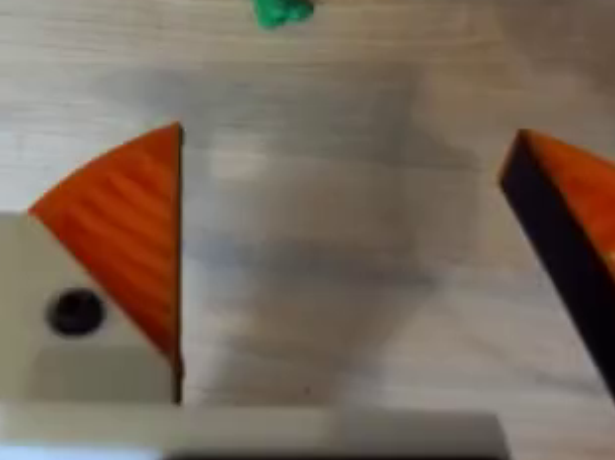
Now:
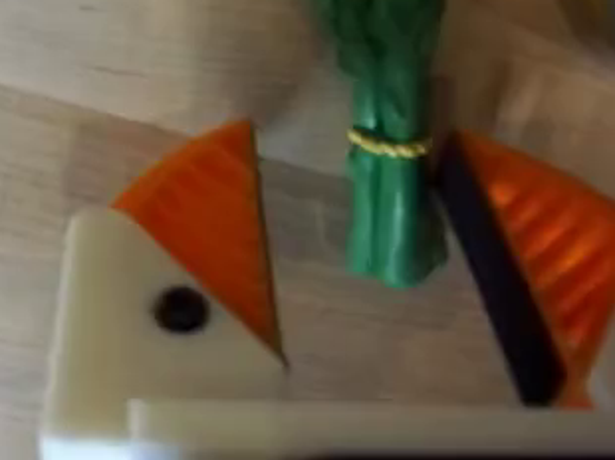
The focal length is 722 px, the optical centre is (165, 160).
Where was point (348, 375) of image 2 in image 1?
[290, 137]
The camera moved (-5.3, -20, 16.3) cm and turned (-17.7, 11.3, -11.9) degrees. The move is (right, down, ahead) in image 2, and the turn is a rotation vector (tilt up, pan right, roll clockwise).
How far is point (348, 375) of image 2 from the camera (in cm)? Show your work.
Match in image 1: (290, 137)
Lens distortion: small
Without the rotation = (290, 137) rotated by (17.7, -11.3, 11.9) degrees = (175, -80)
Disparity in y = -80 − 375 = -455 px
Pixels from centre = -80 − 160 = -240 px
Depth = (focal length × move down − pixels from centre × move ahead) / disparity = (722 × (-20) − (-240) × 16.3) / (-455) = (-14440 − (-3912)) / (-455) = -10528 / (-455) = 23.1 cm
